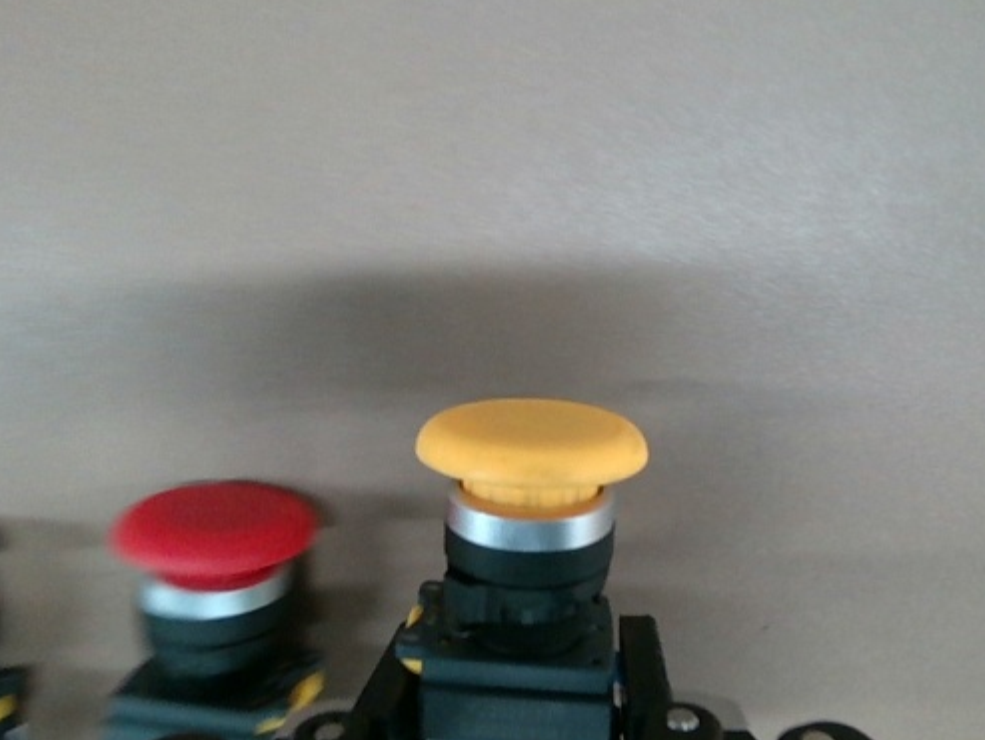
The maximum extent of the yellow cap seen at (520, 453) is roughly 39 mm.
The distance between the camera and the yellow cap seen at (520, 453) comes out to 126 mm.
